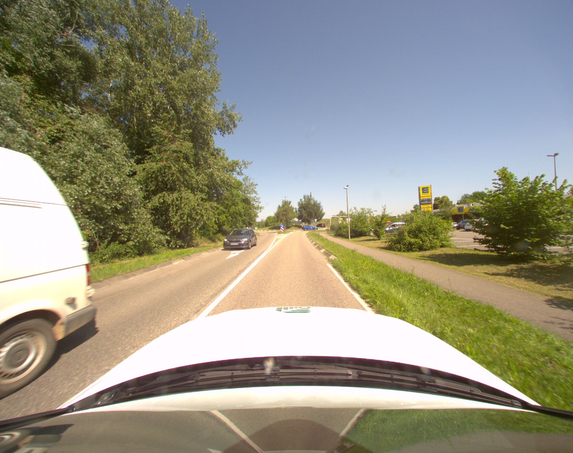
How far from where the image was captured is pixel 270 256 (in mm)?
10814

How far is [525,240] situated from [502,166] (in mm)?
2762

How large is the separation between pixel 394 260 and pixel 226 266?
24.3 feet

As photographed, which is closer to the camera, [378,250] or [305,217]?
[378,250]

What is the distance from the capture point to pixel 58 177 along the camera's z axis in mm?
2671

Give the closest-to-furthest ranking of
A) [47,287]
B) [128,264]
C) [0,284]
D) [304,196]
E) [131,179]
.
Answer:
1. [0,284]
2. [47,287]
3. [128,264]
4. [131,179]
5. [304,196]

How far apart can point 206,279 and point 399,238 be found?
12.4 metres

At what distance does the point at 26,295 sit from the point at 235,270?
5.53 metres

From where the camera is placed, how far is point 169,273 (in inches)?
284

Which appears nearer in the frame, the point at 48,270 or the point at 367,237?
the point at 48,270

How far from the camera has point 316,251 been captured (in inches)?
502

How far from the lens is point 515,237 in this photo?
7944 mm

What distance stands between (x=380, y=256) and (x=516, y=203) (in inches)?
212

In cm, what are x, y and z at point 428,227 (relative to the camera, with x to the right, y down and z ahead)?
(869, 17, 1347)

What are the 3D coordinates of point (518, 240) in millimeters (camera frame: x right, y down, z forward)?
(8495, 544, 7995)

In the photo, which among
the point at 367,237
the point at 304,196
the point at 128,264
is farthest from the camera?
the point at 304,196

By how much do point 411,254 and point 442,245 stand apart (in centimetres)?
370

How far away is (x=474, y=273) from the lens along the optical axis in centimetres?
685

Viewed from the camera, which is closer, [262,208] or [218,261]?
[218,261]

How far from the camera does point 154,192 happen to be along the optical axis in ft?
51.1

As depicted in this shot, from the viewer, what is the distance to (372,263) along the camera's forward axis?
8299 mm

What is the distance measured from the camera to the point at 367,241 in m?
21.5

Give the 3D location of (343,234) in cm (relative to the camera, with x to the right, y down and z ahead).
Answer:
(836, 151, 3403)
